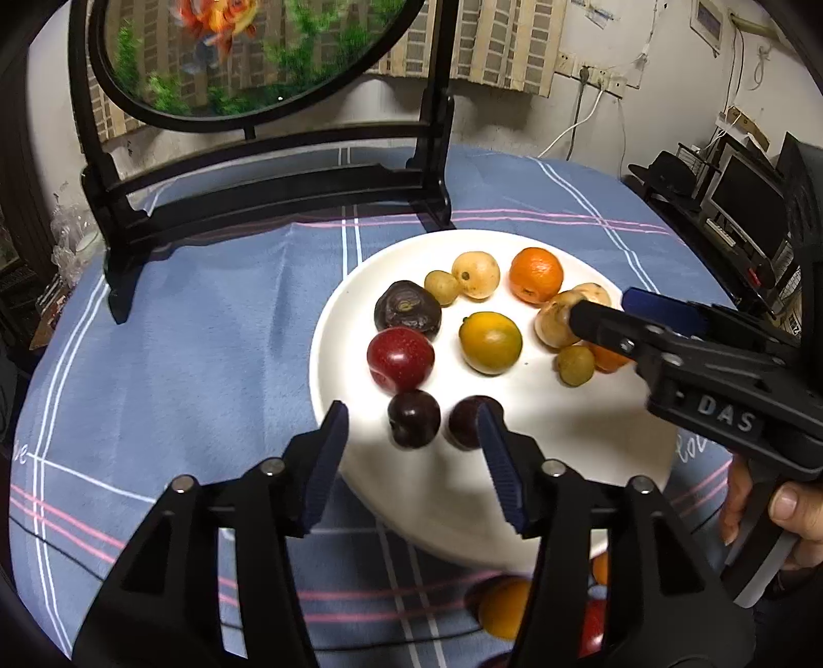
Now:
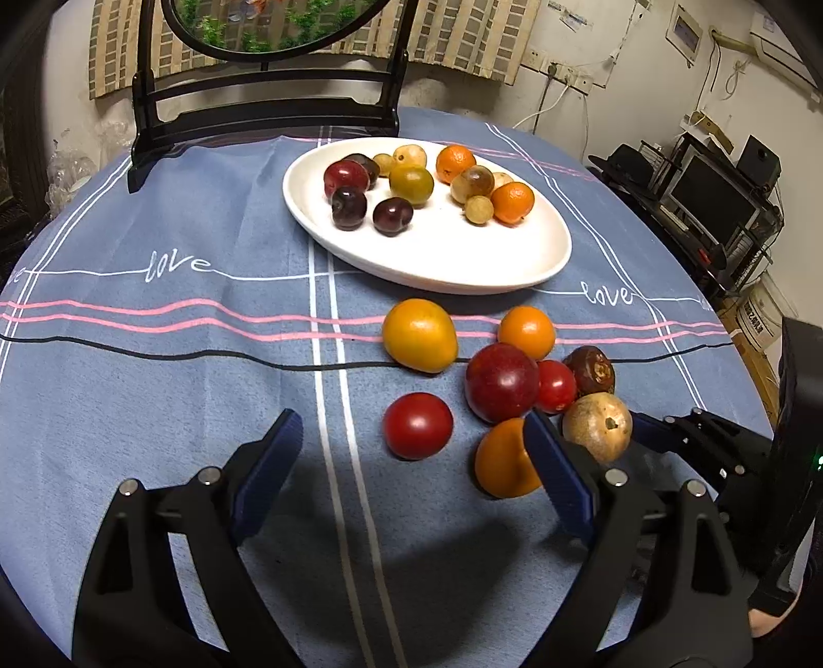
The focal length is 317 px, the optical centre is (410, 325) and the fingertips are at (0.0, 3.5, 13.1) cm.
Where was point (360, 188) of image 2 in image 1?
[426, 385]
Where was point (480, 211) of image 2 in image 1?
[578, 371]
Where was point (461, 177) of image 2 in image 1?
[552, 316]
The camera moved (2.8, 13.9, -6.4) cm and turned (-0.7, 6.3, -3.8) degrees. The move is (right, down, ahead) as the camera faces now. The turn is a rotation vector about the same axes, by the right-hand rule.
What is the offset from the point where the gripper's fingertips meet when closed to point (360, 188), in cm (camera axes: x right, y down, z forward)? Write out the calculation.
In image 1: (426, 385)
Lens distortion: small
Corrected for the turn = (426, 385) rotated by (0.7, -6.3, 3.8) degrees = (387, 381)
Shift in y = 381 − 188 = 193 px
Pixels from centre = 381 − 325 = 56 px
Depth = (focal length × move down − pixels from centre × move ahead) / shift = (317 × 13.9 − 56 × (-6.4)) / 193 = (4406.3 − (-358.4)) / 193 = 4764.7 / 193 = 24.7 cm
Right of the camera ≈ -4.2 cm
Down from the camera ≈ -11.6 cm
Offset = (right, down, depth) − fingertips = (-4.2, -11.6, 24.7) − (0.0, 3.5, 13.1) = (-4.2, -15.1, 11.6) cm
Would closing now pinch that exact spot? no
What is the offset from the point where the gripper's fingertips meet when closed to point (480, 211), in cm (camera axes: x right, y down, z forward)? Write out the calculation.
In image 1: (578, 371)
Lens distortion: too large to triangulate
Estimated depth ≈ 26.3 cm
Right of the camera ≈ 6.1 cm
Down from the camera ≈ -10.1 cm
Offset = (right, down, depth) − fingertips = (6.1, -10.1, 26.3) − (0.0, 3.5, 13.1) = (6.1, -13.6, 13.2) cm
Would closing now pinch that exact spot? no
